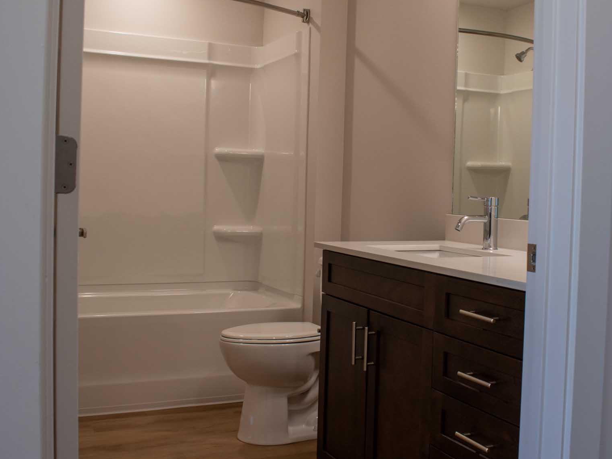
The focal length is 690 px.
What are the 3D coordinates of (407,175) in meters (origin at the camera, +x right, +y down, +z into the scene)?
(0.45, -0.24, 3.01)

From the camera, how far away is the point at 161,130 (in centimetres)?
430

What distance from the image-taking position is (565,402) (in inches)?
49.7

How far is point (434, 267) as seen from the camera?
6.11ft

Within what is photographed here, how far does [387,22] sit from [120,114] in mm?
1823

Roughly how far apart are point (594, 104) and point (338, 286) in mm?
1356

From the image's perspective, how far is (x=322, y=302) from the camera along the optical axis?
2569mm

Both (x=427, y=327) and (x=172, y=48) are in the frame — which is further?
(x=172, y=48)

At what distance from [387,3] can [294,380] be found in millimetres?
1767

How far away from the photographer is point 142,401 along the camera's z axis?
350cm

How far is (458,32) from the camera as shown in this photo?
2636 millimetres

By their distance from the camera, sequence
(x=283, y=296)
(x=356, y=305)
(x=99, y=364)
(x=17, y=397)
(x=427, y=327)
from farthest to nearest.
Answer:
1. (x=283, y=296)
2. (x=99, y=364)
3. (x=356, y=305)
4. (x=427, y=327)
5. (x=17, y=397)

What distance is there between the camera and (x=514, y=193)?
2394mm

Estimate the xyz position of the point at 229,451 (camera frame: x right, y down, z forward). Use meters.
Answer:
(-0.31, 0.92, 2.93)

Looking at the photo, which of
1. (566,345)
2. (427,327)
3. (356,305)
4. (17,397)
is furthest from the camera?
(356,305)

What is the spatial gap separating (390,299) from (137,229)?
8.38ft

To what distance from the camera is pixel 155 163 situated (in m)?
4.30

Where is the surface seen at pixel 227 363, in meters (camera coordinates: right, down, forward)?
(-0.34, 0.60, 3.14)

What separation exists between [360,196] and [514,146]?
3.81 ft

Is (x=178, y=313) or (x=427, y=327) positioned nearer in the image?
(x=427, y=327)

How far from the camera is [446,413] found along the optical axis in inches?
70.9

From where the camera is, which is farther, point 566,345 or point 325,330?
point 325,330

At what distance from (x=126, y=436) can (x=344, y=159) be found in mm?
1670
